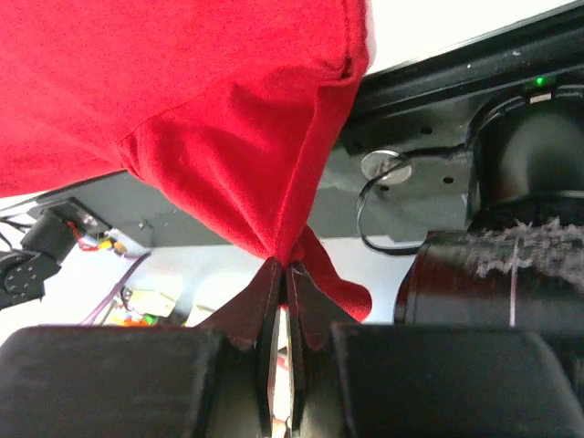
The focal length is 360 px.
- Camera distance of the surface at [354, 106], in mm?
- Its depth is about 190 mm.
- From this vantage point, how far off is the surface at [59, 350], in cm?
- 3.2 cm.
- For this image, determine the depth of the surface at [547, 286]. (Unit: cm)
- About 8.4 cm.
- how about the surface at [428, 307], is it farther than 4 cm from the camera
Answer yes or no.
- Yes
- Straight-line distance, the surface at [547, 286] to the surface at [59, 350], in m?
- About 0.097 m.
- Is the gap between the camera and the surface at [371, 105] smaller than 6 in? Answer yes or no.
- No
